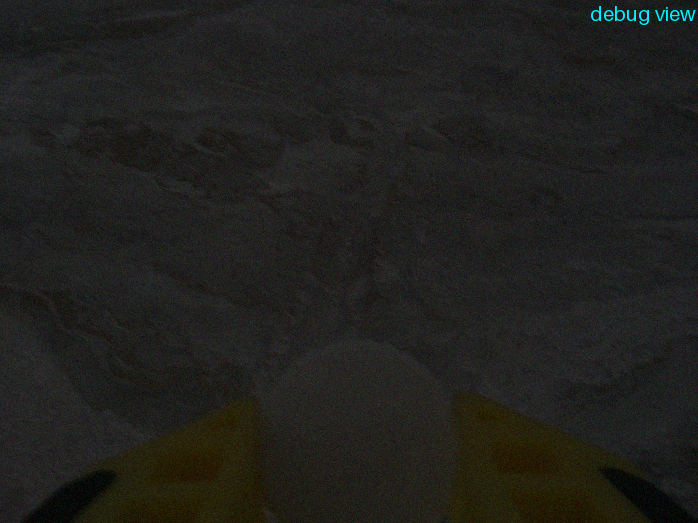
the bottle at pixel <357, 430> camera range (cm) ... 8.1
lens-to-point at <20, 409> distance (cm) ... 19.6
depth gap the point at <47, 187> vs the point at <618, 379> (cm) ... 5.3
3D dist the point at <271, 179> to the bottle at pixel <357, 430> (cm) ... 16.9
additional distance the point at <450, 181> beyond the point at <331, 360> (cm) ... 13.0
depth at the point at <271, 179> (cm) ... 22.5
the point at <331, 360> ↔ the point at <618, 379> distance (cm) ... 15.5
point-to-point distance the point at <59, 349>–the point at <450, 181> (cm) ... 21.0
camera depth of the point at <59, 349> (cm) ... 20.4
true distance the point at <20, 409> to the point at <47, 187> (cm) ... 11.7
